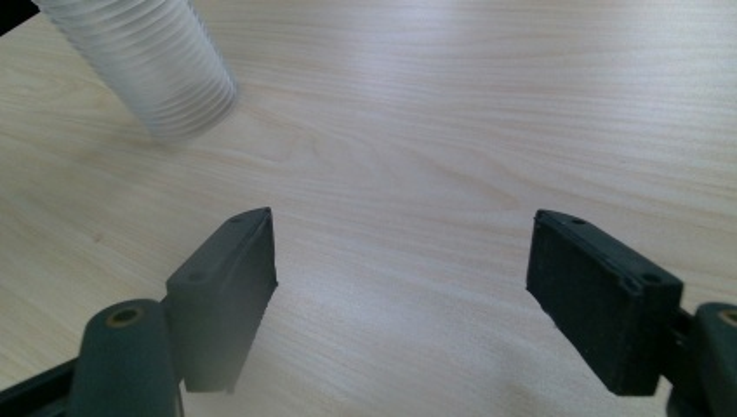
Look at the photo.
Given pixel x=204, y=364 and pixel x=157, y=198, the farther one from the lens is pixel x=157, y=198.
The z-distance from the camera to pixel x=18, y=150 is 28.5 centimetres.
Measured from the camera, the closer of pixel x=358, y=341 and pixel x=537, y=119 is pixel x=358, y=341.
